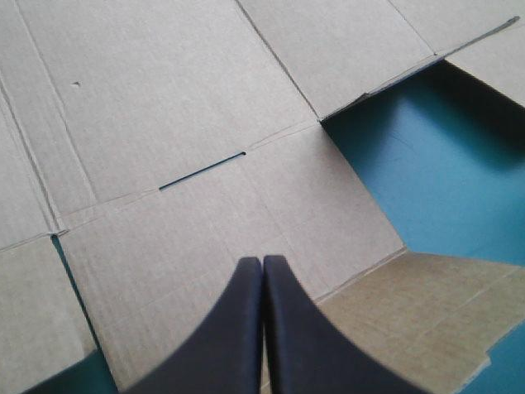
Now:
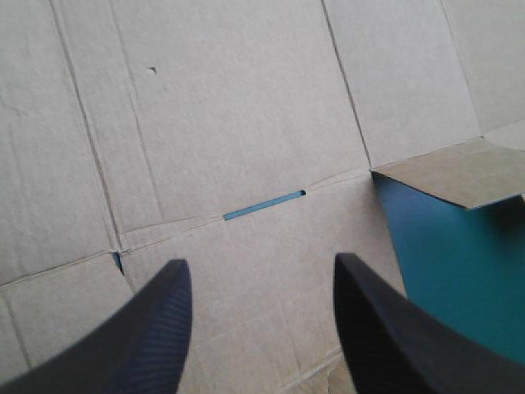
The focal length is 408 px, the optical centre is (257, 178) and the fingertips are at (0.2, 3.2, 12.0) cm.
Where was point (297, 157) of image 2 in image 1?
[230, 124]
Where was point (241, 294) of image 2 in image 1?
[184, 254]
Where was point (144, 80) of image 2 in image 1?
[70, 93]
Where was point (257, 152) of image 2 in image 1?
[186, 128]
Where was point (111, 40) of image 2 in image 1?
[38, 71]
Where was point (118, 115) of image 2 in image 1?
[49, 124]
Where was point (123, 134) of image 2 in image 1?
[54, 137]
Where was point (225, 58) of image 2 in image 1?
[143, 60]
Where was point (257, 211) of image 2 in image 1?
[194, 177]
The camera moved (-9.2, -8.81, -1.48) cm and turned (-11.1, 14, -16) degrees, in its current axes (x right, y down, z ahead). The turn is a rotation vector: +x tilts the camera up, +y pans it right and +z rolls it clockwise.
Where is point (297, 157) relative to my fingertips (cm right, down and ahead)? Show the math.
Match in image 1: (230, 124)
Lens distortion: small
Without the rotation = (230, 124) rotated by (11.1, -14, 16) degrees = (153, 16)
Parallax in x = 153 − 297 = -144 px
Pixels from centre = 153 − 257 = -104 px
Depth = (focal length × move right − pixels from centre × move ahead) / parallax = (408 × (-9.2) − (-104) × (-1.48)) / (-144) = (-3753.6 − 153.92) / (-144) = -3907.52 / (-144) = 27.1 cm
Right of the camera = (x − centre x) × depth / focal length = (297 − 257) × 27.1 / 408 = 2.7 cm
Down from the camera = (y − centre y) × depth / focal length = (157 − 178) × 27.1 / 408 = -1.4 cm
Offset = (right, down, depth) − fingertips = (2.7, -1.4, 27.1) − (0.2, 3.2, 12.0) = (2.5, -4.6, 15.1) cm
Between the fingers? no
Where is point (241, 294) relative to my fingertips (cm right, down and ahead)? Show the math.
Match in image 1: (184, 254)
Lens distortion: small
Without the rotation = (184, 254) rotated by (11.1, -14, 16) degrees = (68, 138)
Parallax in x = 68 − 241 = -173 px
Pixels from centre = 68 − 257 = -189 px
Depth = (focal length × move right − pixels from centre × move ahead) / parallax = (408 × (-9.2) − (-189) × (-1.48)) / (-173) = (-3753.6 − 279.72) / (-173) = -4033.32 / (-173) = 23.3 cm
Right of the camera = (x − centre x) × depth / focal length = (241 − 257) × 23.3 / 408 = -0.9 cm
Down from the camera = (y − centre y) × depth / focal length = (294 − 178) × 23.3 / 408 = 6.6 cm
Offset = (right, down, depth) − fingertips = (-0.9, 6.6, 23.3) − (0.2, 3.2, 12.0) = (-1.1, 3.4, 11.3) cm
Between the fingers? no
